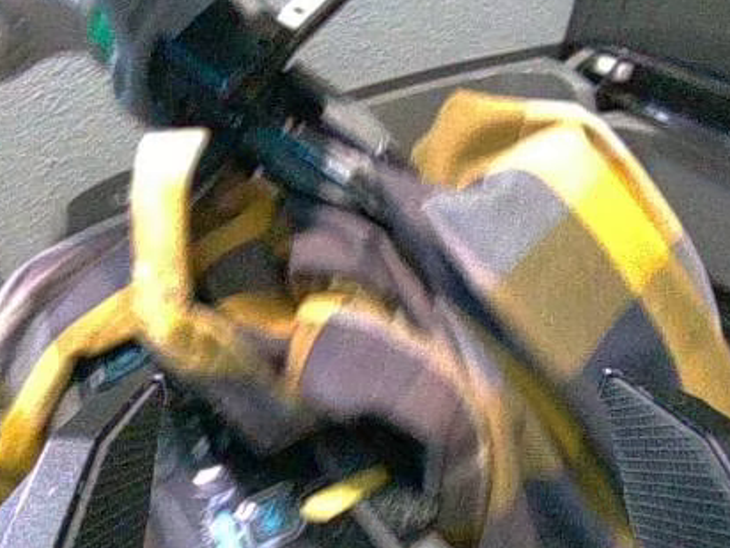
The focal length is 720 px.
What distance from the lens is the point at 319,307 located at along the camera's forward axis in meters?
0.23

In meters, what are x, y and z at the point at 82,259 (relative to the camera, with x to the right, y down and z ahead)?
(-0.118, -0.006, 0.292)

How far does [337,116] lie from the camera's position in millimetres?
258

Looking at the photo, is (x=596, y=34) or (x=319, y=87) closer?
(x=319, y=87)

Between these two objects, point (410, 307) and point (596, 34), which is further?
point (596, 34)

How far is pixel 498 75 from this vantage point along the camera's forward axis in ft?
1.65

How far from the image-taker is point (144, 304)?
0.721 feet

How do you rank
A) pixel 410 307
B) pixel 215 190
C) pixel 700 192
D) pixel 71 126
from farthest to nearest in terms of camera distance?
pixel 71 126 > pixel 700 192 > pixel 215 190 > pixel 410 307

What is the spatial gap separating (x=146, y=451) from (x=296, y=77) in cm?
19.1

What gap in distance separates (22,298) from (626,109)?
387mm

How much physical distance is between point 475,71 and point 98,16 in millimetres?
307

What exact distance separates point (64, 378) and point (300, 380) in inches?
4.32

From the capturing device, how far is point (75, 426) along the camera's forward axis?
8.8 cm

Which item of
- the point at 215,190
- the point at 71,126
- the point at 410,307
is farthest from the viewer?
the point at 71,126

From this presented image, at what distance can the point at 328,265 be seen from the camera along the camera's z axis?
238 millimetres

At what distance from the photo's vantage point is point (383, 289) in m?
0.23

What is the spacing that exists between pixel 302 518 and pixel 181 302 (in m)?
0.07

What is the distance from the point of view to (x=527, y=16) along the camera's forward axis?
66.8 cm

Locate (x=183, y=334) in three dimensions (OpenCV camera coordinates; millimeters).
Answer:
(-56, 19, 218)

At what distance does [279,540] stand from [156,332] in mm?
73

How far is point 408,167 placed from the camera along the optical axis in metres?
0.25

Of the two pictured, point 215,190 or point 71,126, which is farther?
point 71,126

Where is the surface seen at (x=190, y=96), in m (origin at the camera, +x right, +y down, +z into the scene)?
(-0.063, -0.064, 0.257)
